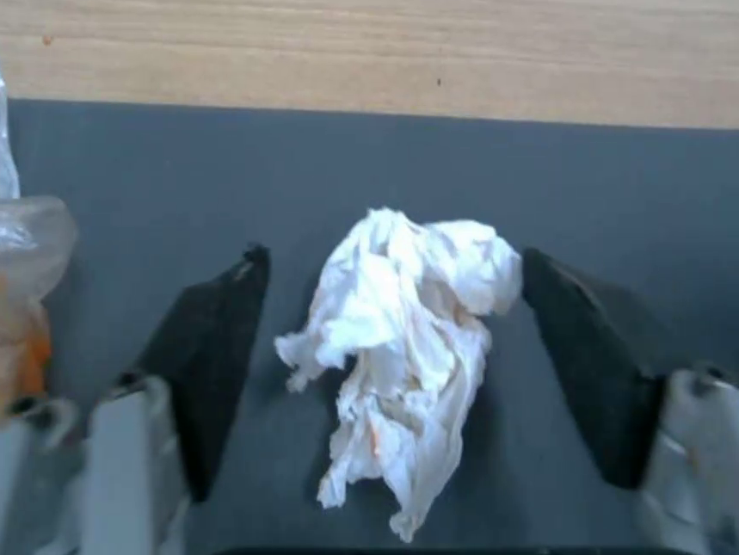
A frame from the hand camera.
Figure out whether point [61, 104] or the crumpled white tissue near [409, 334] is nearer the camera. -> crumpled white tissue near [409, 334]
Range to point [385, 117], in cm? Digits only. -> 20.0
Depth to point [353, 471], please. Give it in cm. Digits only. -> 11.5
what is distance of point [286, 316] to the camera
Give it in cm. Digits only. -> 15.0
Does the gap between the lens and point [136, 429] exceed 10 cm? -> no
